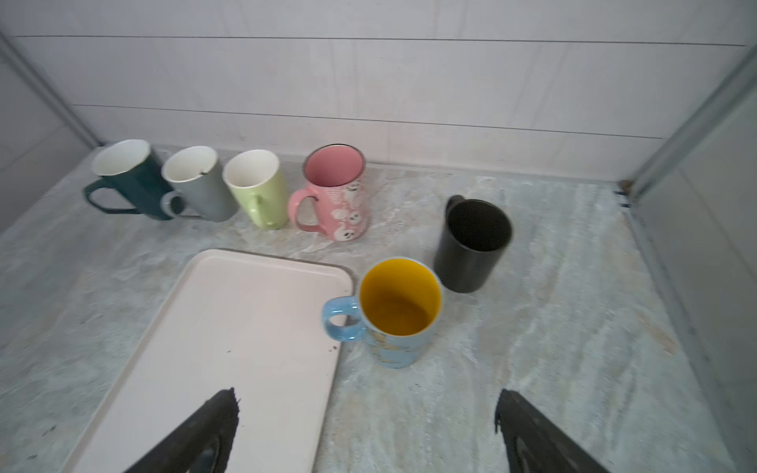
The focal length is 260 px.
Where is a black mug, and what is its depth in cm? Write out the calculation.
Pixel: (471, 250)
Endpoints: (440, 240), (502, 253)
Size in the image = sqrt((502 - 440)**2 + (253 - 240)**2) = 63 px
Physical size ~ 7.3 cm
Depth = focal length * physical size / size in the image = 260 * 7.3 / 63 = 30.1 cm
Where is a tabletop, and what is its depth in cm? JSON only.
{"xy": [565, 327], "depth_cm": 35.2}
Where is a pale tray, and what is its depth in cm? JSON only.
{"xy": [229, 327], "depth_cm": 37.3}
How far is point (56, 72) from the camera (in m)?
0.553
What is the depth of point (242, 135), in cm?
59.3
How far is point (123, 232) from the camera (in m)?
0.485
